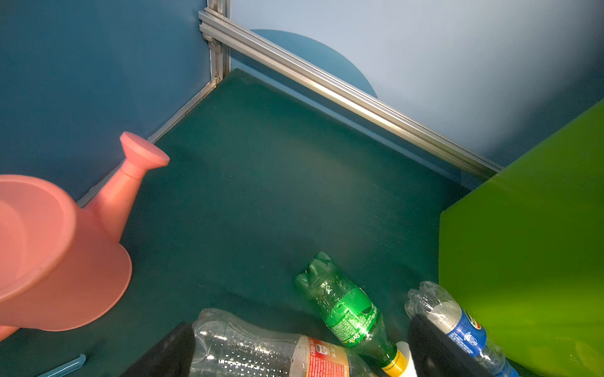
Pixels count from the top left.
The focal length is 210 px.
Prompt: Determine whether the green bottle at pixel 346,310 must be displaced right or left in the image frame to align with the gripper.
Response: left

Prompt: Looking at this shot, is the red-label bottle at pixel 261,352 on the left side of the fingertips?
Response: yes

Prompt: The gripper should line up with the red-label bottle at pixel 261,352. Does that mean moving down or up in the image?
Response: down

